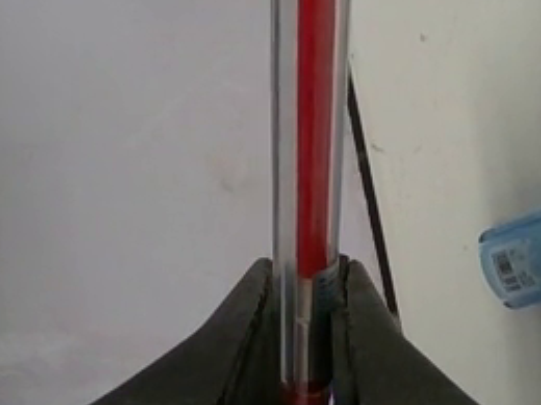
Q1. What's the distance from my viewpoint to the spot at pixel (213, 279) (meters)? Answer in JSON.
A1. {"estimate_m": 0.396}

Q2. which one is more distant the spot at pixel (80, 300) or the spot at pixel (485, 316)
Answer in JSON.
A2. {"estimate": "spot at pixel (80, 300)"}

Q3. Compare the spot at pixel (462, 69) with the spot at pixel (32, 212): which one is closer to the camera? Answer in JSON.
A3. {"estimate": "spot at pixel (462, 69)"}

